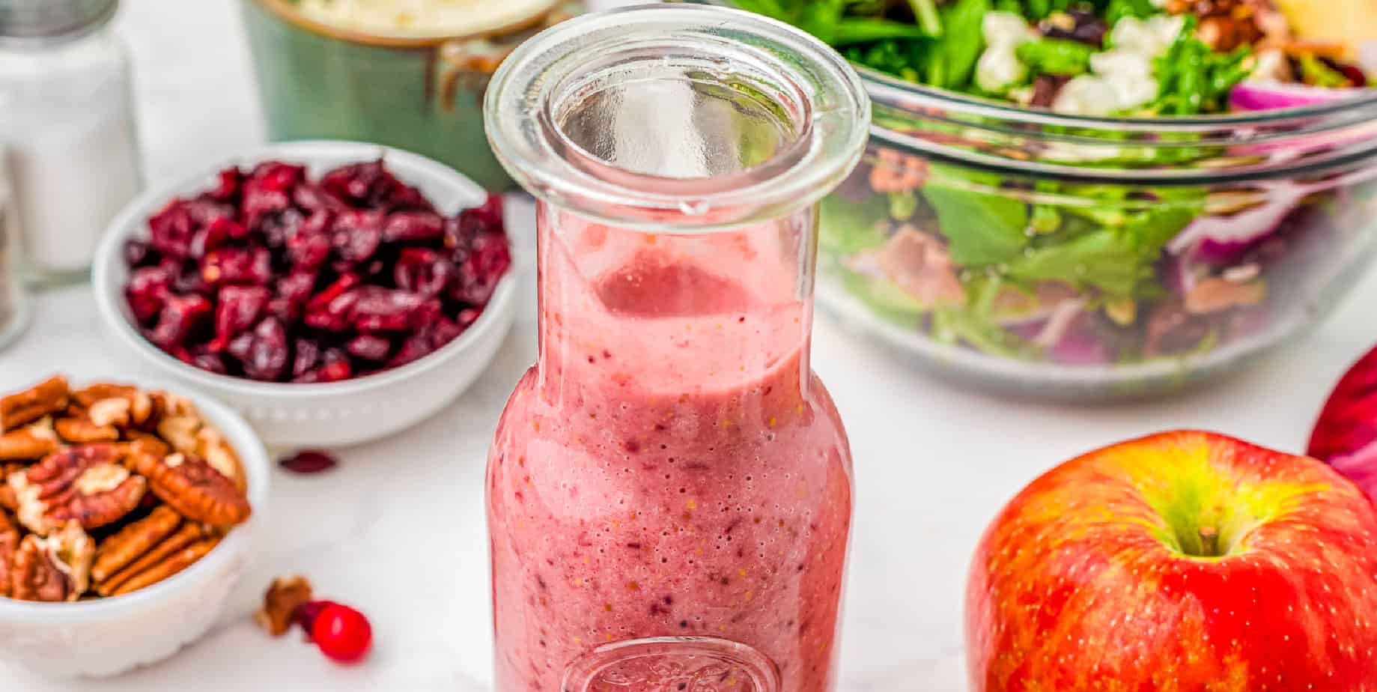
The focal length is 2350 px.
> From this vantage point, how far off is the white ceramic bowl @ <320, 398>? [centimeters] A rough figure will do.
About 61cm
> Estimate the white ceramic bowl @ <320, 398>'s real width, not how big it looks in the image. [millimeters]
About 109mm
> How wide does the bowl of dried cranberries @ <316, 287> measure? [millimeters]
About 116mm
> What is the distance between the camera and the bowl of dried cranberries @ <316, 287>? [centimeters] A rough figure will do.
About 64cm
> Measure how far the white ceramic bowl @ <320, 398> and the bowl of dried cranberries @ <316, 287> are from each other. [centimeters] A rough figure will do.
About 4cm
